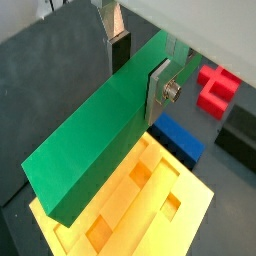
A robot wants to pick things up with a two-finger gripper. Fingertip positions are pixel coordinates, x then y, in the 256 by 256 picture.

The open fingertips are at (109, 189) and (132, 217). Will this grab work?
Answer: Yes

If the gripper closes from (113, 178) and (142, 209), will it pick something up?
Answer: Yes

